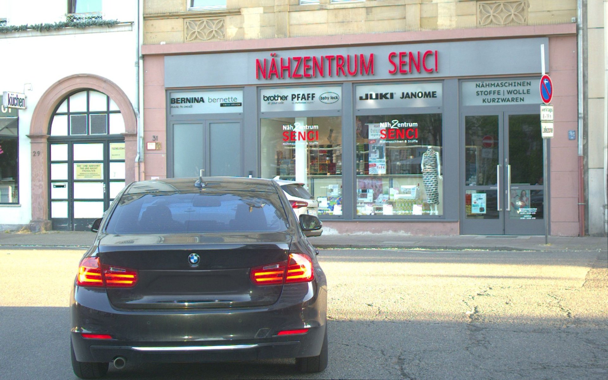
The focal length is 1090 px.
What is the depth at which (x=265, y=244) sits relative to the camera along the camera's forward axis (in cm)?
698

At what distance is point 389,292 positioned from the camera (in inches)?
496

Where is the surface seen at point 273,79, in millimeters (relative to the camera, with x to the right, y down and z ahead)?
(-672, -2529, 25856)

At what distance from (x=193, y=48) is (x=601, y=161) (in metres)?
10.00

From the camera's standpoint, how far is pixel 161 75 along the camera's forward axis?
2691 centimetres

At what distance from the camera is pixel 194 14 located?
26624 mm

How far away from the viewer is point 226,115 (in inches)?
1041

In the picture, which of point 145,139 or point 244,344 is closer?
point 244,344

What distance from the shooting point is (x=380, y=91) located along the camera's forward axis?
2522 centimetres

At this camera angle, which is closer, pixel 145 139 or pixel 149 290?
pixel 149 290

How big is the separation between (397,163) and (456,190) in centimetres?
418

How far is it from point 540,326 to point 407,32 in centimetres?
1574

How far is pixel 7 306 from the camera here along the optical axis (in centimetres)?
1240

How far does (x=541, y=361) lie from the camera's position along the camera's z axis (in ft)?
27.4

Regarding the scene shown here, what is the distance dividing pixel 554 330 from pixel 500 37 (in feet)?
49.8

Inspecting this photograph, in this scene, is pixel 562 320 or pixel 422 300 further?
pixel 422 300

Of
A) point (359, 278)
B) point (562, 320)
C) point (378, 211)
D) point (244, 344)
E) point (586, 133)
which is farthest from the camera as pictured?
point (378, 211)

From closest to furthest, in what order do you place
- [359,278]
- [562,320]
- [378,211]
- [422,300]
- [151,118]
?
[562,320] < [422,300] < [359,278] < [378,211] < [151,118]

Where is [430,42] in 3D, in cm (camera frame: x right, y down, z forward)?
(291, -324, 2466)

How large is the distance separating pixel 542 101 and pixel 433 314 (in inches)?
558

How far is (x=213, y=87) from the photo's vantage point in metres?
26.4

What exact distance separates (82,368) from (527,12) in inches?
738

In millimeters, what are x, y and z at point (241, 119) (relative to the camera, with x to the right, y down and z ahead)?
(-1467, -1614, 26338)
